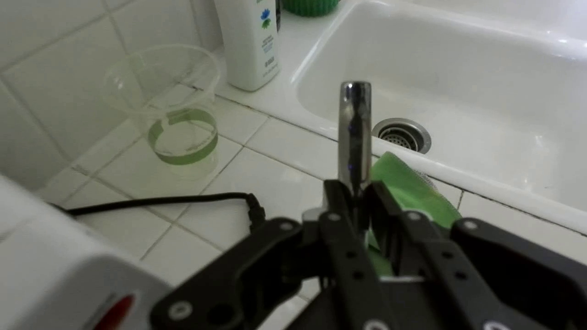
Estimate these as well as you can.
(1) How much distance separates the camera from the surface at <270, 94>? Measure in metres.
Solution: 0.434 m
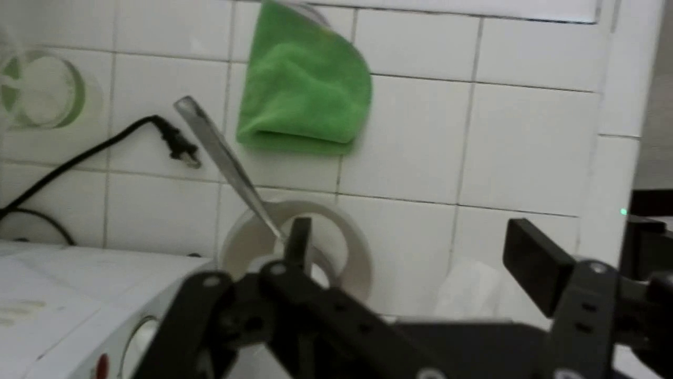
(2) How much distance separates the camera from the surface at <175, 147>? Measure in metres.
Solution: 0.351 m
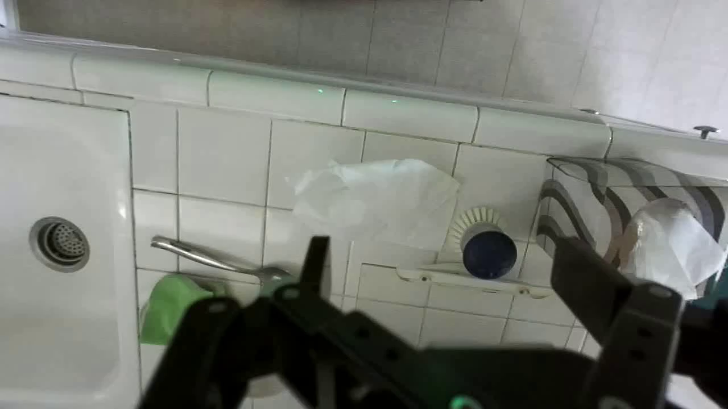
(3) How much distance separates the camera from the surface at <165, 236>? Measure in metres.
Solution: 0.542 m
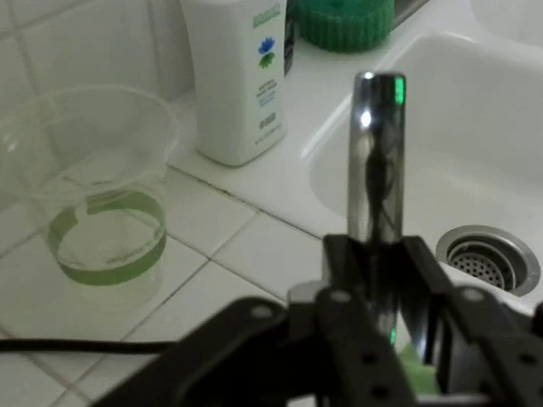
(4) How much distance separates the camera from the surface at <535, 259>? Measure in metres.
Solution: 0.629 m
